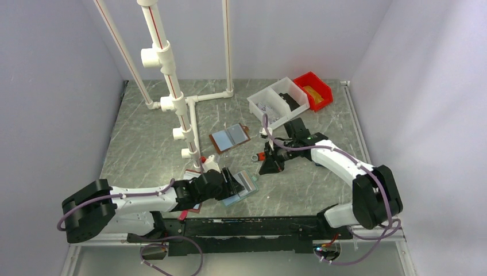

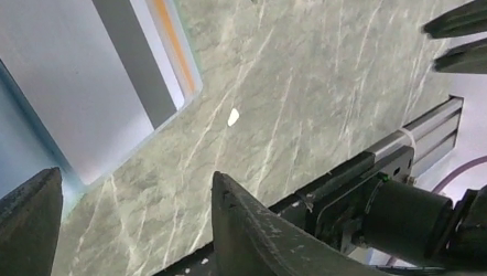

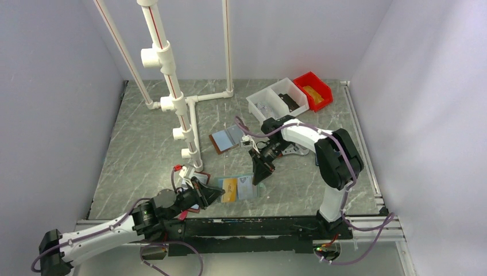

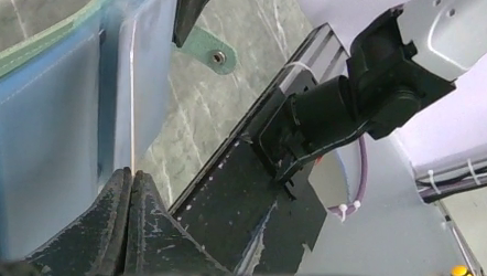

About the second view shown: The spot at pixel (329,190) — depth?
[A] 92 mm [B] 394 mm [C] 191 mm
[B] 394 mm
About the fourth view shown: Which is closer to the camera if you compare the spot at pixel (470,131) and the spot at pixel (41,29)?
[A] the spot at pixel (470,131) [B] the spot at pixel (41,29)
[B] the spot at pixel (41,29)
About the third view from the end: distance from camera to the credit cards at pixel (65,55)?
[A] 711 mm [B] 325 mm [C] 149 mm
[C] 149 mm
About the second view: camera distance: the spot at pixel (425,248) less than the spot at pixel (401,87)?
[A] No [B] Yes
[B] Yes
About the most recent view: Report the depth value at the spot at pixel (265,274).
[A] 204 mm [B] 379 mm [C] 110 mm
[B] 379 mm
